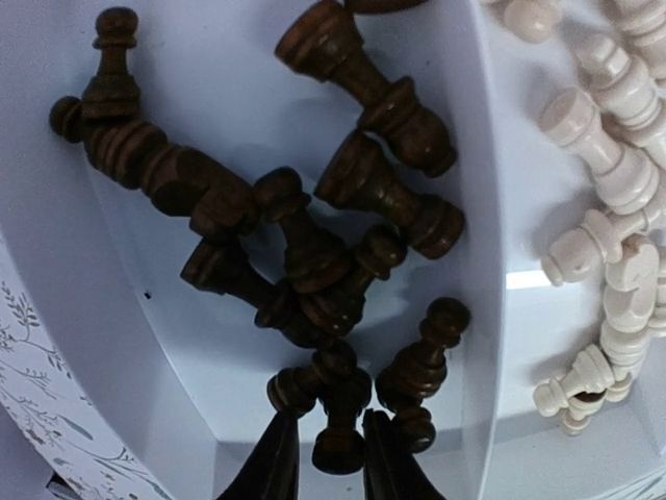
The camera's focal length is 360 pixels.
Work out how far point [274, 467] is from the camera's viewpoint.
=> Approx. 6.4 centimetres.
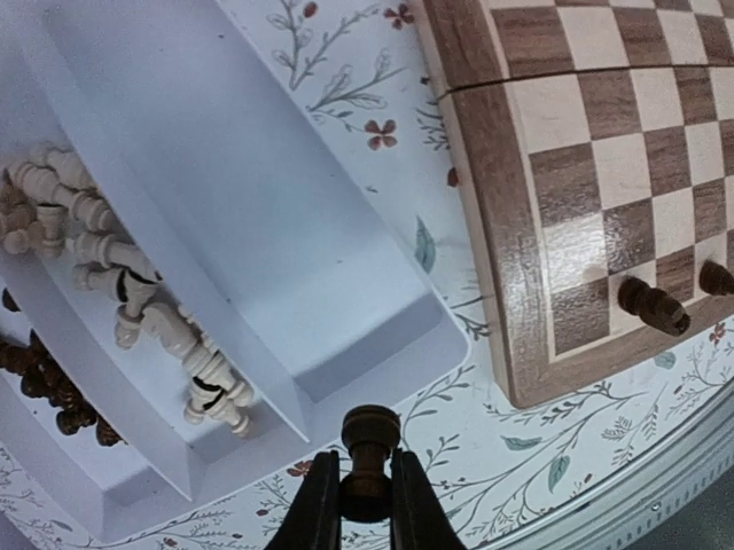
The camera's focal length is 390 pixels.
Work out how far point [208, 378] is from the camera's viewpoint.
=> Approx. 16.4 centimetres.
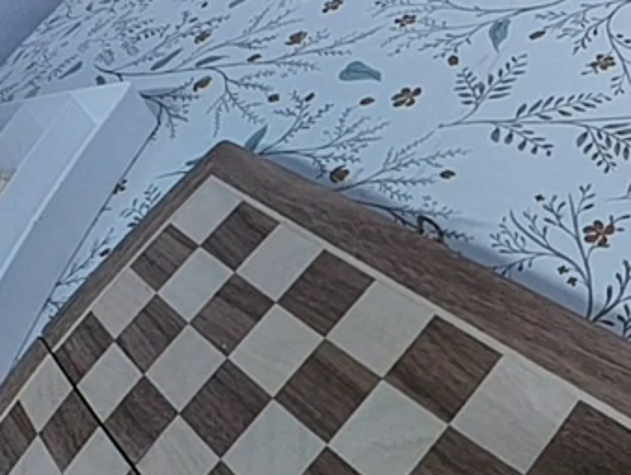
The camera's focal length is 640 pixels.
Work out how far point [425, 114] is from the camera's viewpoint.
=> Approx. 32.6 centimetres.
